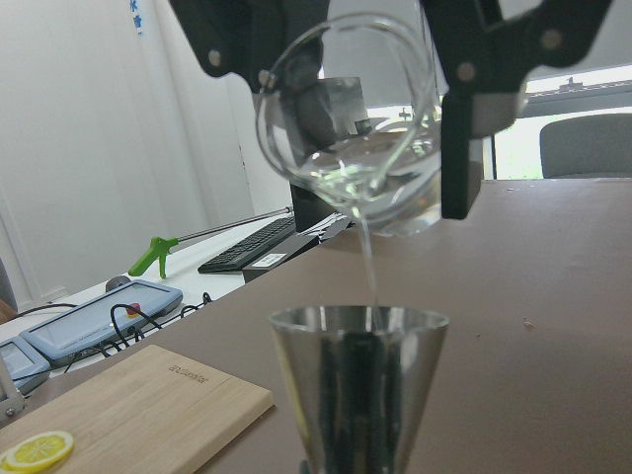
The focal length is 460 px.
How far is it from the jigger at (357, 386) over to pixel (16, 68)? In m, please. Answer in a sentence.
The jigger at (357, 386) and pixel (16, 68) sit about 2.7 metres from each other.
How far is it from pixel (16, 120) over to pixel (513, 405)? In m, please. Tell me briefly.
Pixel (16, 120) and pixel (513, 405) sit about 2.5 metres from each other.
How far is it from pixel (155, 139) over to pixel (38, 63)? In m, please. Tell me briefly.
Pixel (155, 139) and pixel (38, 63) sit about 0.7 metres from each other.
I'd like the distance from the camera to the jigger at (357, 386). In m, please. Answer in a sentence.
From where the picture was taken, the jigger at (357, 386) is about 0.1 metres away.
depth of pixel (16, 68)
In m, please. Answer in a sentence.
From the viewpoint of this photo, pixel (16, 68) is 2.2 metres away.
Let me know the depth of pixel (513, 405). In m, please. Answer in a sentence.
In this image, the depth of pixel (513, 405) is roughly 0.4 metres.
Work out how far pixel (16, 120) is from the camera's viewpoint. In m, please. Answer in a sentence.
The distance from the camera to pixel (16, 120) comes out to 2.2 metres.
